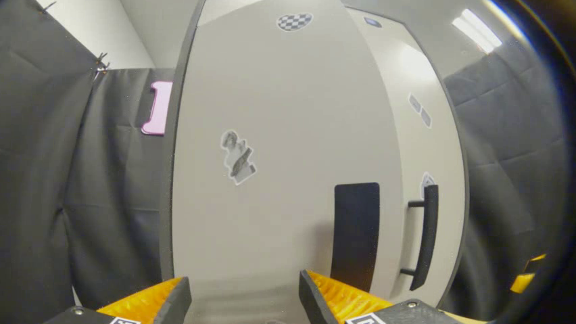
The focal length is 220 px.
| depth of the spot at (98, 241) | 57.4 cm. |
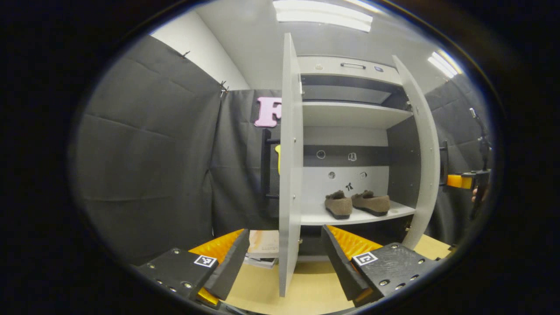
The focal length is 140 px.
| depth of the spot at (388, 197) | 38.4 cm. |
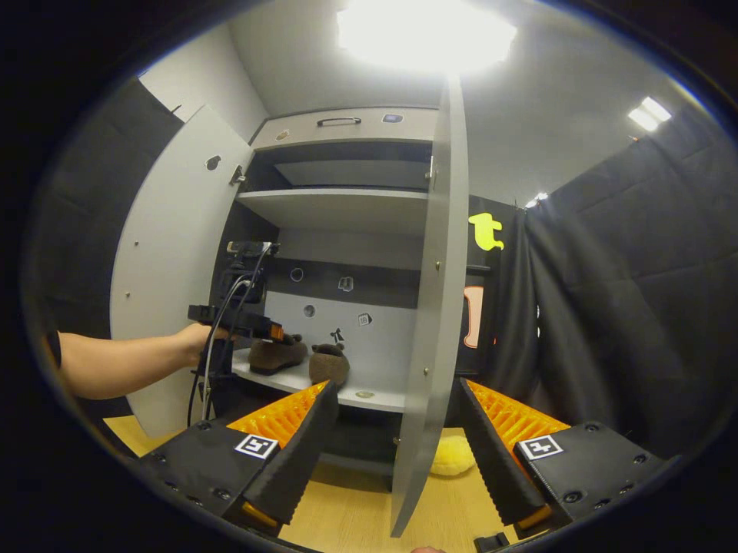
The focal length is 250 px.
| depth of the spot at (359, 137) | 56.5 cm. |
